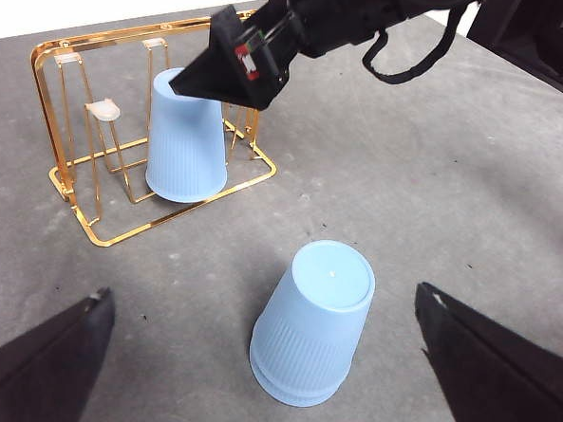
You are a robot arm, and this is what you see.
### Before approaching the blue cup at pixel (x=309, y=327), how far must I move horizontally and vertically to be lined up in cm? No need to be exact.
Right by 3 centimetres / down by 11 centimetres.

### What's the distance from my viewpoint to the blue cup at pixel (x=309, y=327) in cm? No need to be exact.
29 centimetres.

